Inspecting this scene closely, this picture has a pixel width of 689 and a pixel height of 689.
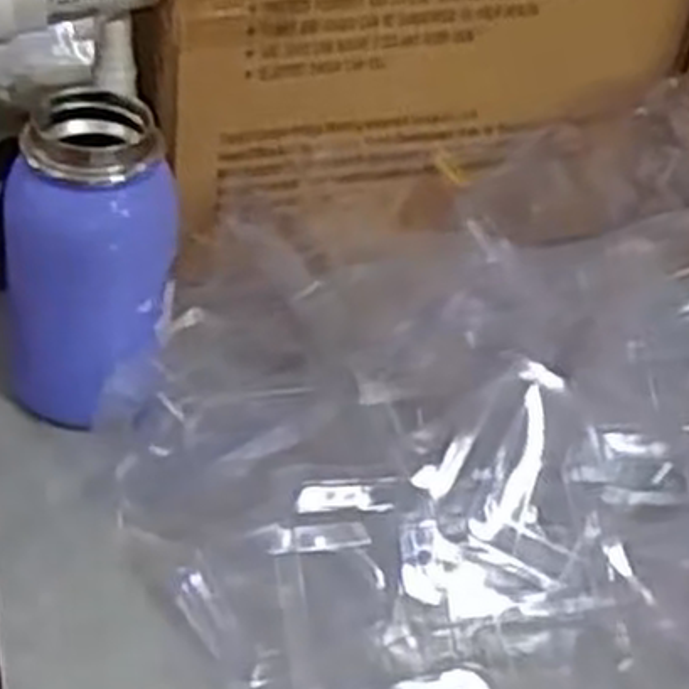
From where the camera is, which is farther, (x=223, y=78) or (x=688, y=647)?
(x=223, y=78)

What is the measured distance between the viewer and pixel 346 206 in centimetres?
68.8

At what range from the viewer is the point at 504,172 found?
28.46 inches

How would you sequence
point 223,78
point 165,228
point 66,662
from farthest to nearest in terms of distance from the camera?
point 223,78 → point 165,228 → point 66,662

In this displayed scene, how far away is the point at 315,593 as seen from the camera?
0.525 m

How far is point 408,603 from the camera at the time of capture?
0.526 m

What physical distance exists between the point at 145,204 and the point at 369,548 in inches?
6.79

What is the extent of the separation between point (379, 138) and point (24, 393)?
0.751 feet

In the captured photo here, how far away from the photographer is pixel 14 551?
1.752 ft

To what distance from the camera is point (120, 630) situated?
500 mm

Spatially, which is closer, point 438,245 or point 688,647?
point 688,647

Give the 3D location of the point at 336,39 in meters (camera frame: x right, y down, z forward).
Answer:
(-0.005, -0.148, 0.629)

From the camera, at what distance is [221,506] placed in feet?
1.782

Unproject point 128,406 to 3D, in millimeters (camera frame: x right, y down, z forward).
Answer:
(-99, 29, 580)

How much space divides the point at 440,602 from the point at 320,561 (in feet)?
0.170

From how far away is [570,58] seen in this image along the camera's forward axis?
685 millimetres

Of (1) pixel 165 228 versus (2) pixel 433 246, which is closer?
(1) pixel 165 228

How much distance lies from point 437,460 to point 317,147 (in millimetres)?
205

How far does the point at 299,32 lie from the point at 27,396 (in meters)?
0.217

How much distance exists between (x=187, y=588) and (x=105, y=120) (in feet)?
0.673

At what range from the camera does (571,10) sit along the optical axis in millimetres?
667

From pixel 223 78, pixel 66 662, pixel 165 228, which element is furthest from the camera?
pixel 223 78

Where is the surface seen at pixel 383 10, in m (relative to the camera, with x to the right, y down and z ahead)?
(0.018, -0.161, 0.631)
